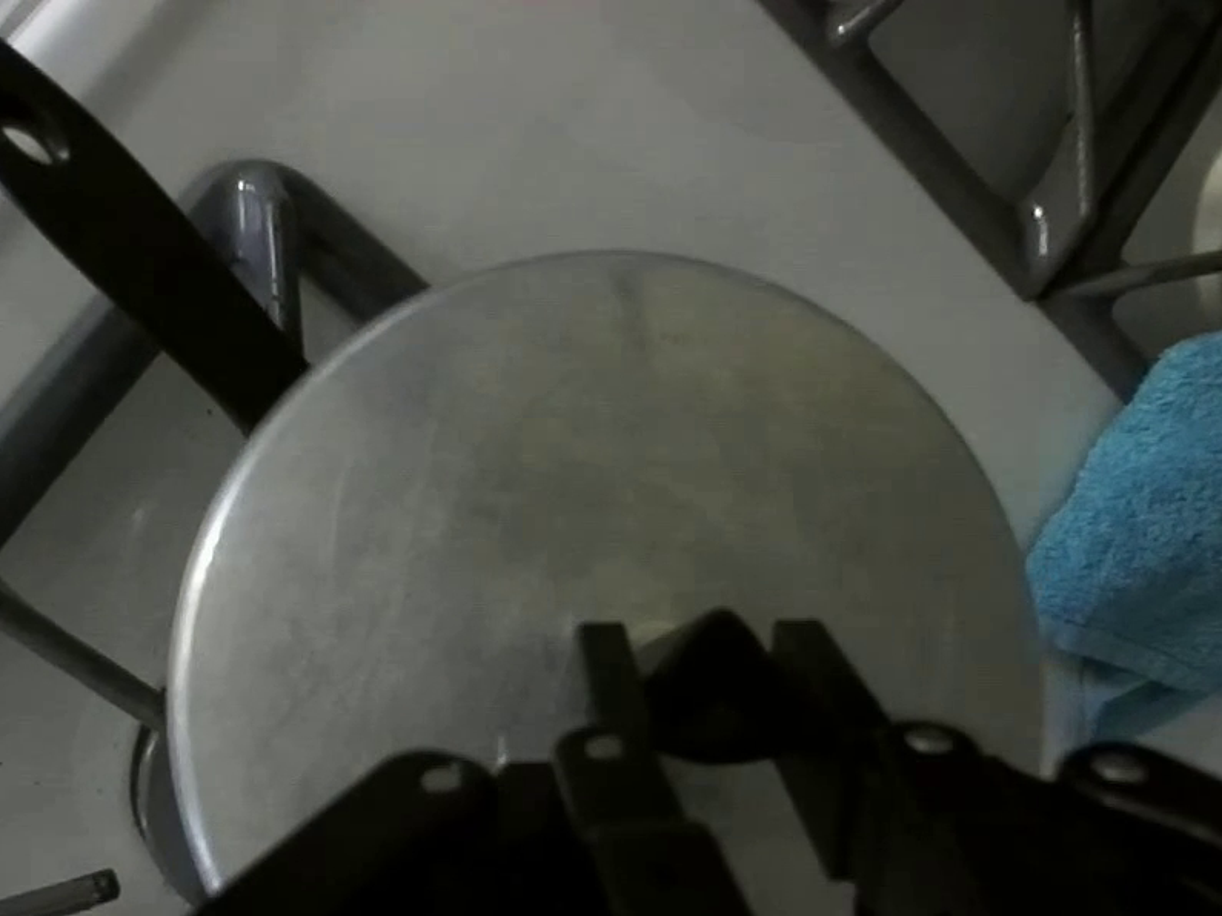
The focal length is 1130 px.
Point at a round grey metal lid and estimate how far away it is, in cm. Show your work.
Position in the image: (611, 440)
Edge pixels: (182, 600), (986, 481)
Size in the image = √((986 − 182)² + (600 − 481)²) = 813 px
True size ≈ 13.8 cm
Distance from the camera = focal length × true size / size in the image = 1130 × 13.8 / 813 = 19.2 cm
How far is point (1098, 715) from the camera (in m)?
0.404
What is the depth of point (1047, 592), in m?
0.383
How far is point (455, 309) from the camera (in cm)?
17.9
